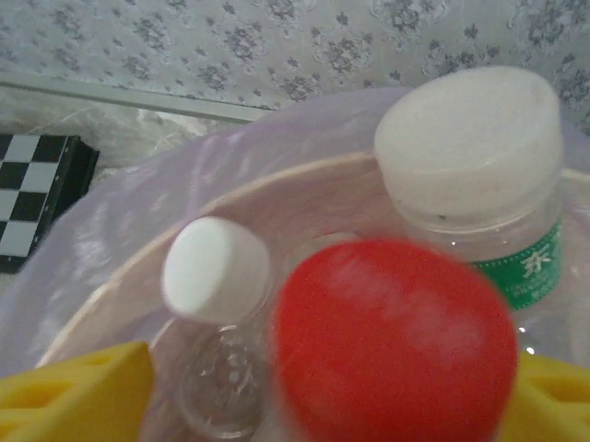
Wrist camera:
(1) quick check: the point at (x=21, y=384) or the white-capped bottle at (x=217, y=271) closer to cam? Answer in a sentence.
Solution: Looking at the point at (x=21, y=384) and the white-capped bottle at (x=217, y=271), the camera sits closer to the point at (x=21, y=384).
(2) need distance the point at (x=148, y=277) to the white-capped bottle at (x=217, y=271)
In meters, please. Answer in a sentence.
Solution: Going straight from the point at (x=148, y=277) to the white-capped bottle at (x=217, y=271) covers 0.026 m.
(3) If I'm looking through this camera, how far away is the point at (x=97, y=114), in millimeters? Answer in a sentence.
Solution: The camera sees the point at (x=97, y=114) at a depth of 522 mm.
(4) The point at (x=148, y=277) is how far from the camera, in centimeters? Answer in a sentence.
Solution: In this image, the depth of the point at (x=148, y=277) is roughly 11.6 cm.
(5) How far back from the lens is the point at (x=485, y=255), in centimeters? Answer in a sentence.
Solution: From where the picture was taken, the point at (x=485, y=255) is about 8.9 cm away.
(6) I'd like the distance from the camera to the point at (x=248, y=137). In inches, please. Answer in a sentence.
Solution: The z-distance from the camera to the point at (x=248, y=137) is 4.3 in.
